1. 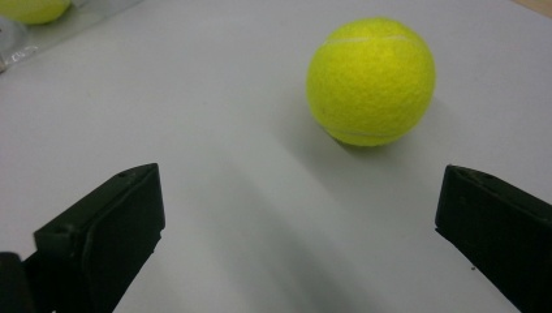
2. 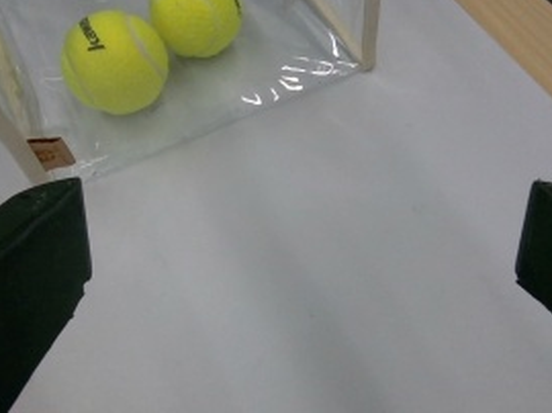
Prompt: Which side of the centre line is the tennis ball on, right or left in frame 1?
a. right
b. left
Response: a.

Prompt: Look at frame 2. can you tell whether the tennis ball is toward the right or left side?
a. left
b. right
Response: a.

